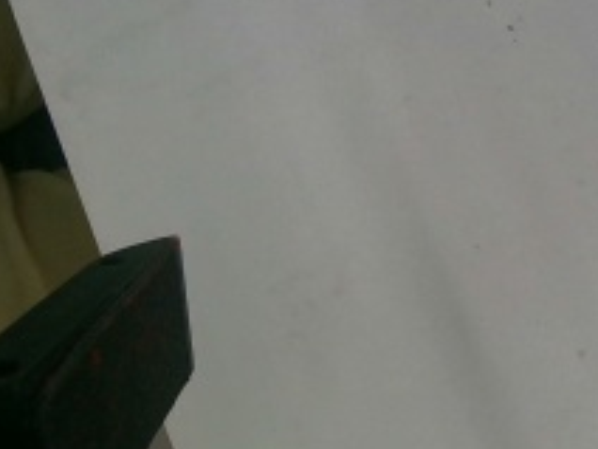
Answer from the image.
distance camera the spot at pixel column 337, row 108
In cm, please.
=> 25.0 cm
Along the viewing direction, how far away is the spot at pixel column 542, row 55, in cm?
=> 23.5 cm
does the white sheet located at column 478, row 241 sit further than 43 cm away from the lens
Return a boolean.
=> false
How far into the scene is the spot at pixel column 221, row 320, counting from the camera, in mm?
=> 255 mm
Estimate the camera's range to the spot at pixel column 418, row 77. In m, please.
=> 0.244 m
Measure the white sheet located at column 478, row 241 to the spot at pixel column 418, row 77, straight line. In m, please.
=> 0.070 m
